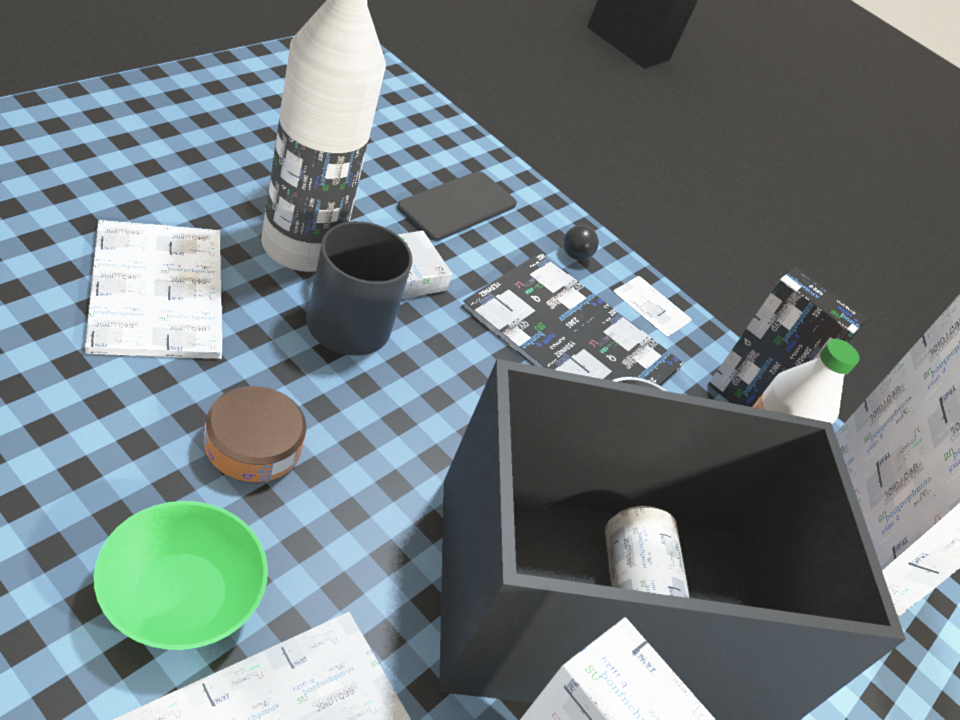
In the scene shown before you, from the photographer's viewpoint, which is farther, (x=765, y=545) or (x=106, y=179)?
(x=106, y=179)

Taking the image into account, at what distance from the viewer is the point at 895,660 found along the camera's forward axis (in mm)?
868

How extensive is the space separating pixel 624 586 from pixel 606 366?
296mm

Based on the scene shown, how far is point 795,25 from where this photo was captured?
14.417ft

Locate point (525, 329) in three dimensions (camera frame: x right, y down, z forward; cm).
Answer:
(4.9, -3.3, 101.7)

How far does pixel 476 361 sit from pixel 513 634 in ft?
1.227

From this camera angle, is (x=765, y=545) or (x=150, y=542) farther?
(x=765, y=545)

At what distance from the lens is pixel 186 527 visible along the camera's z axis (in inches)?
29.06

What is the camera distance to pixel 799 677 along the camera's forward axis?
0.711m

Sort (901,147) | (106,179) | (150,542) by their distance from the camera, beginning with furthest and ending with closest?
(901,147) > (106,179) > (150,542)

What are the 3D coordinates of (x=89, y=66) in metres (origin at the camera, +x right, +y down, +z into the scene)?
(-1.119, -0.841, 2.685)

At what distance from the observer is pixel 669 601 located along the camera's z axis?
24.91 inches

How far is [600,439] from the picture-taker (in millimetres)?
804

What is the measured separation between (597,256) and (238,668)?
0.669 metres

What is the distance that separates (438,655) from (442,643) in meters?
0.010

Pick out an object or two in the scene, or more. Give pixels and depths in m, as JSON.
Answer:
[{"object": "bowl", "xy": [180, 575], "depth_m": 0.725}, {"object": "box", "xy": [784, 337], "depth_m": 0.963}]

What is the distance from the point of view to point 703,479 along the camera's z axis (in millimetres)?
848

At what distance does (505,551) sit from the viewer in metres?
0.623
